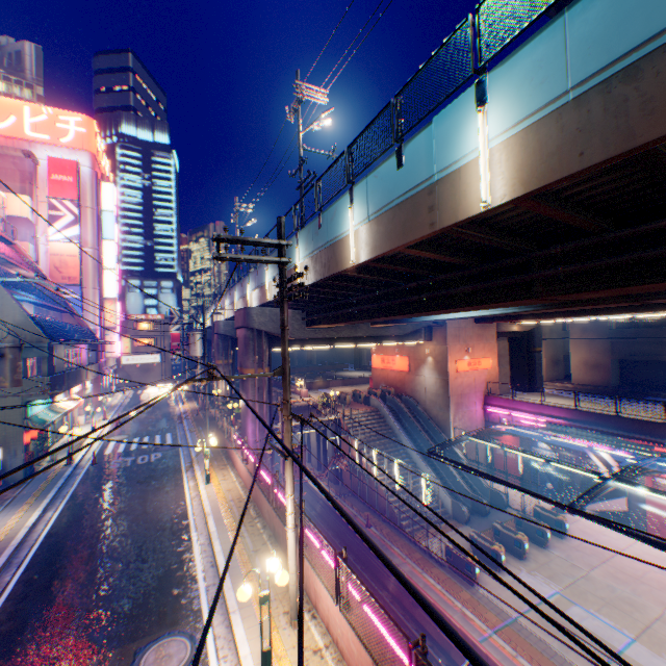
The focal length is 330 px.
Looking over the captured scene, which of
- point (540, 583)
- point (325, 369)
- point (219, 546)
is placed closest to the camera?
point (219, 546)

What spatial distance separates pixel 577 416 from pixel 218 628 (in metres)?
25.9

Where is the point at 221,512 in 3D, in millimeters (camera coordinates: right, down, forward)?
(-4580, 7349, 13633)

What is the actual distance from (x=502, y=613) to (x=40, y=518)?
821 inches

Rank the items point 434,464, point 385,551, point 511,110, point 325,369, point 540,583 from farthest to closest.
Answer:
point 325,369 → point 434,464 → point 385,551 → point 540,583 → point 511,110

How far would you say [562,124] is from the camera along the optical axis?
519 cm

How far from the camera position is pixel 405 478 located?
25438mm

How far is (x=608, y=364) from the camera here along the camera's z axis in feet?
130

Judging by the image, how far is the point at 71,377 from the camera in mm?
22406

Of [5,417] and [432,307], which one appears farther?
[5,417]

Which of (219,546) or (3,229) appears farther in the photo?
(3,229)

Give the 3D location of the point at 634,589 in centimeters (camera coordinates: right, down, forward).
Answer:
(1491, 1270, 1648)

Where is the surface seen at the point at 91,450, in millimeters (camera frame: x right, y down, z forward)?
(-16847, 8152, 23188)

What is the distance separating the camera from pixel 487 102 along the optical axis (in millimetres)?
6312

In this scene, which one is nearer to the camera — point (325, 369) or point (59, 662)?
point (59, 662)

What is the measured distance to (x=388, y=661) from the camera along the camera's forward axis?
5.64m

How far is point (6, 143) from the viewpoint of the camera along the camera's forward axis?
3416 cm

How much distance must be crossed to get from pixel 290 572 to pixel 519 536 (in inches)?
669

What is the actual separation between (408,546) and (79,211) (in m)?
44.2

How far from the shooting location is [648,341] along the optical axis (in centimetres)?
3656

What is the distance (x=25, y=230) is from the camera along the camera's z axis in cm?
3462

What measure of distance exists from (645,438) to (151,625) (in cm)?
2671

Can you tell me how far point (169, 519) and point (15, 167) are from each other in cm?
4160
